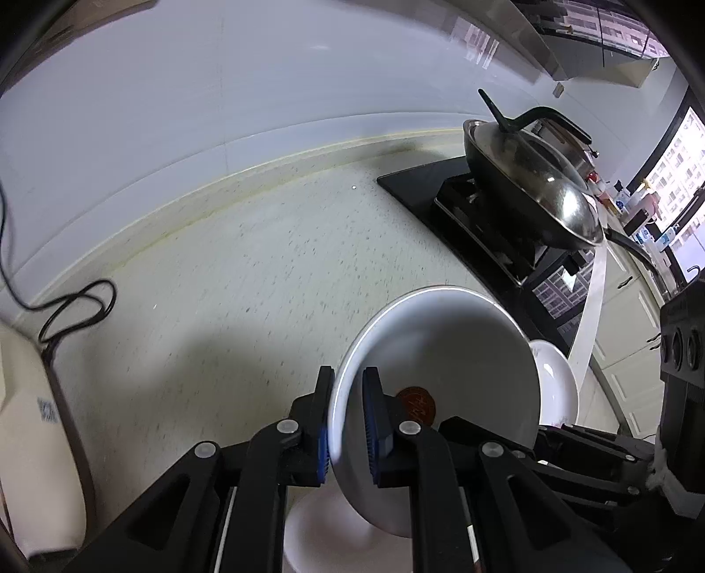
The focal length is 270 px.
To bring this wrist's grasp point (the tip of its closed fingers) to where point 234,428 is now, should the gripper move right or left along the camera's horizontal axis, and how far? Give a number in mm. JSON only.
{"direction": "left", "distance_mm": 103}

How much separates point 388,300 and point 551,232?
0.237 m

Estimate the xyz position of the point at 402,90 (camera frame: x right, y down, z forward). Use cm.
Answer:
(9.9, -38.1, 37.0)

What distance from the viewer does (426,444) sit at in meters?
0.069

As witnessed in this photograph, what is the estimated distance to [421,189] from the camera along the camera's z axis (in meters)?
0.429

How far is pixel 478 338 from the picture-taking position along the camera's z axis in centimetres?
13.0

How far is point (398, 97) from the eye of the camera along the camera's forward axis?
37.9 cm

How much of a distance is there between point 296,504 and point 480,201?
45.9 cm

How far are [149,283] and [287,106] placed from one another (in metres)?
0.288

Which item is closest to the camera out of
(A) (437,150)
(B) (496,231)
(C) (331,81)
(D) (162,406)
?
(D) (162,406)

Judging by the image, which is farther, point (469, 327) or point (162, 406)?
point (162, 406)

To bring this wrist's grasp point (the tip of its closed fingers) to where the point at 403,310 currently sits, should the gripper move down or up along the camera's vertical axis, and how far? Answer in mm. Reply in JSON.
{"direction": "up", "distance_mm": 32}

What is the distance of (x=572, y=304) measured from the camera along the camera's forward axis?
0.383m

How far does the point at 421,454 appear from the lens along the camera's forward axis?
65 millimetres

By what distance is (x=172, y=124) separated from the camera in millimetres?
209

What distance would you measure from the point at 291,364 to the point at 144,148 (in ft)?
0.970

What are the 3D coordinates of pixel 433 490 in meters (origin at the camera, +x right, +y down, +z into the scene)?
(0.020, 0.044, 0.051)

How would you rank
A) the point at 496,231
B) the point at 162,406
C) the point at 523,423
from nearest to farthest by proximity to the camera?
the point at 523,423 → the point at 162,406 → the point at 496,231

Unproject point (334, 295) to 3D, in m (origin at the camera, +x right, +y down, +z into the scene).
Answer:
(-0.014, -0.008, 0.304)

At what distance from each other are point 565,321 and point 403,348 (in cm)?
40.7

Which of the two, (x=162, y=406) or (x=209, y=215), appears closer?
(x=162, y=406)

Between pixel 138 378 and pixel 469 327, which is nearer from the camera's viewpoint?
pixel 469 327

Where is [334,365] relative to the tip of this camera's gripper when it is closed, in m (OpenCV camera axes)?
(-0.012, 0.026, 0.136)

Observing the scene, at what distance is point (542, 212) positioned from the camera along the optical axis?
255 mm

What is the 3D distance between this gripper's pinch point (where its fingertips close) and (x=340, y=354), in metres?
0.144

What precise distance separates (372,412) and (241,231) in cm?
30.3

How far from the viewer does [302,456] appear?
0.231 ft
